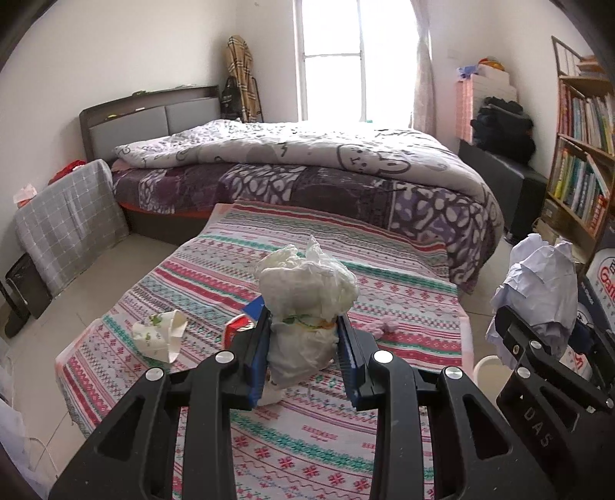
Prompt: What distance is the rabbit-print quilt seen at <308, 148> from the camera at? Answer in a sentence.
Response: The rabbit-print quilt seen at <308, 148> is at a depth of 26.6 inches.

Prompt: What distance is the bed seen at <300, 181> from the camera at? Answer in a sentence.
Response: The bed seen at <300, 181> is at a depth of 25.0 inches.

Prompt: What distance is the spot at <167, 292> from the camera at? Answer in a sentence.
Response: The spot at <167, 292> is at a depth of 15.9 inches.

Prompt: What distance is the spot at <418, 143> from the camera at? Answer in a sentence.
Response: The spot at <418, 143> is at a depth of 39.6 inches.

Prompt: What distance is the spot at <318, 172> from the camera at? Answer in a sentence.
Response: The spot at <318, 172> is at a depth of 25.8 inches.

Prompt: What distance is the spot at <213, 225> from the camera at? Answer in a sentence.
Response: The spot at <213, 225> is at a depth of 24.2 inches.

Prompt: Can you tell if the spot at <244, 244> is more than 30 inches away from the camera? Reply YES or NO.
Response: NO

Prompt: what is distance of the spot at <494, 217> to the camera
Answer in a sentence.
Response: The spot at <494, 217> has a depth from the camera of 20.3 inches.

